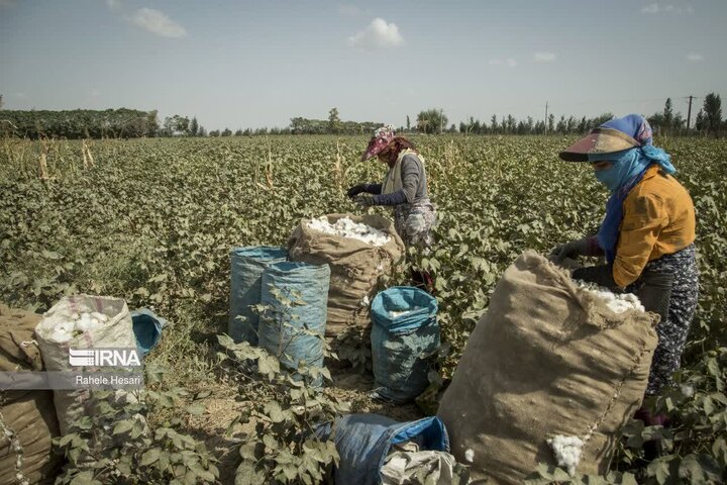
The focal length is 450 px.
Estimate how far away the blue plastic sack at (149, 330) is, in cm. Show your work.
Opposite edges: (143, 307), (143, 358)
True span ≈ 36.6 cm
Span in the image = 358 - 307 = 51 px
Depth = focal length * true span / span in the image = 450 * 36.6 / 51 = 322.9 cm
